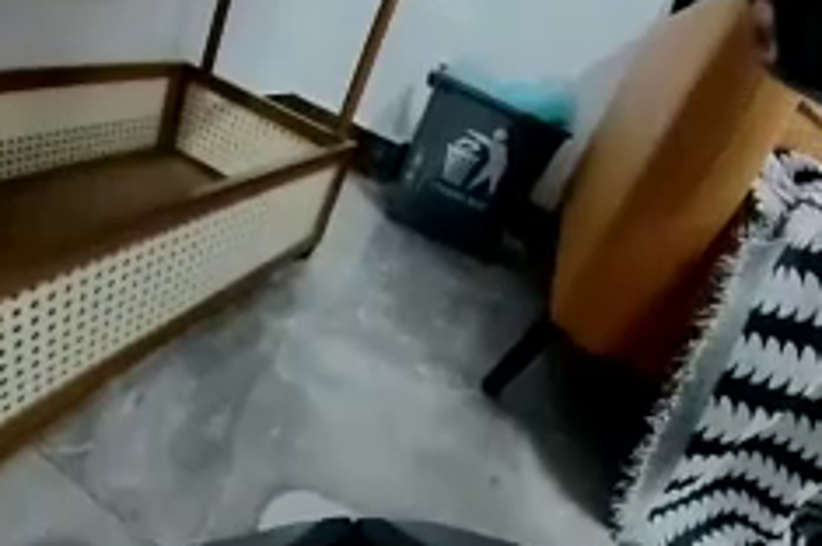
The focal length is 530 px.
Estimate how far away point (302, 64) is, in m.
1.139
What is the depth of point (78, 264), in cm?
31.9
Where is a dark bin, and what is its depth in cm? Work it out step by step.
Position in the image: (477, 159)
Edges: (410, 142), (528, 195)
Size in the image = √((528 − 410)² + (195 − 142)²) = 129 px
Actual size ≈ 24.1 cm
Distance from the camera = focal length × actual size ÷ size in the image = 530 × 24.1 ÷ 129 = 99.0 cm
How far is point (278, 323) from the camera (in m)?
0.630
